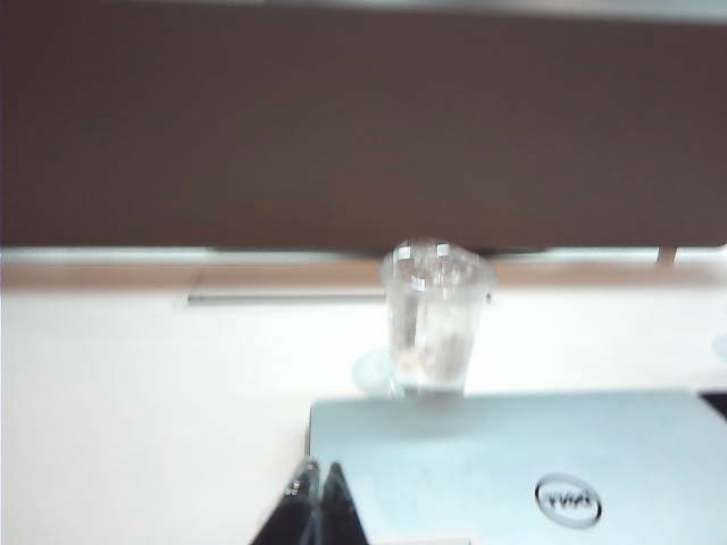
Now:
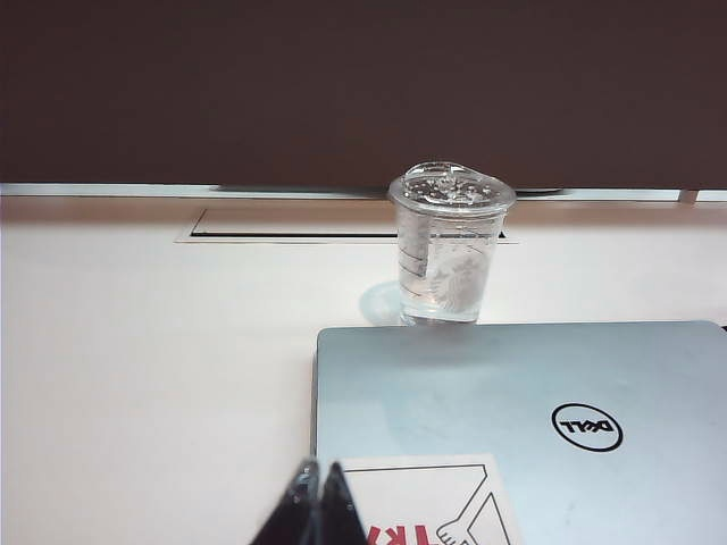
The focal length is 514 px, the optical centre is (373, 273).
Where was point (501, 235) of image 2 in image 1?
[487, 297]
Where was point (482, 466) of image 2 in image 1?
[467, 540]
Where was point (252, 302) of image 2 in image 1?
[247, 371]
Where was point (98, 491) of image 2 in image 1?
out of view
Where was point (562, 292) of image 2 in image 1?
[546, 357]
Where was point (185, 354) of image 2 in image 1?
[182, 427]
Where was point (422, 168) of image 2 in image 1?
[409, 246]
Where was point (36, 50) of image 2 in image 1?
[44, 124]
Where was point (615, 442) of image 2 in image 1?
[594, 517]
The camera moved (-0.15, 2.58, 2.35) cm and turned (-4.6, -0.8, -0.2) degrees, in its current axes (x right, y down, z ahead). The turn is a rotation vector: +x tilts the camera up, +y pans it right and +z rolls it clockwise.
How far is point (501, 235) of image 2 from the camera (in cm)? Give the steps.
Same point in image 1: (487, 297)
Lens distortion: small
Without the rotation = (487, 297) rotated by (4.6, 0.8, 0.2) degrees = (494, 256)
Parallax in y = 256 - 235 = 21 px
Pixels from centre = 256 - 273 = -17 px
Depth = (focal length * move down - pixels from centre * move ahead) / parallax = (514 * 2.58 - (-17) * 2.35) / 21 = (1326.12 - (-39.95)) / 21 = 1366.07 / 21 = 65.1 cm
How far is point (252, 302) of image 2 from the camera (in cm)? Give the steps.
Same point in image 1: (247, 371)
Lens distortion: small
Without the rotation = (247, 371) rotated by (4.6, 0.8, 0.2) degrees = (256, 328)
Parallax in y = 328 - 302 = 26 px
Pixels from centre = 328 - 273 = 55 px
Depth = (focal length * move down - pixels from centre * move ahead) / parallax = (514 * 2.58 - 55 * 2.35) / 26 = (1326.12 - 129.25) / 26 = 1196.87 / 26 = 46.0 cm
